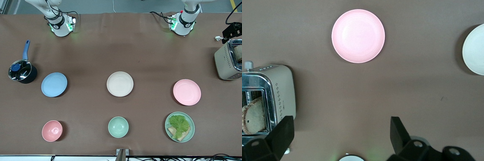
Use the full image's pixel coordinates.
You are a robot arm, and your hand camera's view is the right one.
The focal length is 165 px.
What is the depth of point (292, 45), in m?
0.654
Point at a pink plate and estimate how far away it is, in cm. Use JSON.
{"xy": [358, 36], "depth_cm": 63.5}
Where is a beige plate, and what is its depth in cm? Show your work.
Position in the image: (476, 50)
Opposite edges: (474, 29), (474, 72)
Size in the image = 72 - 29 = 43 px
Actual size ~ 16.0 cm
Depth = focal length * actual size / size in the image = 165 * 16.0 / 43 = 61.4 cm
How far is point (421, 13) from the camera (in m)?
0.616
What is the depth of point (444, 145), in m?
0.698
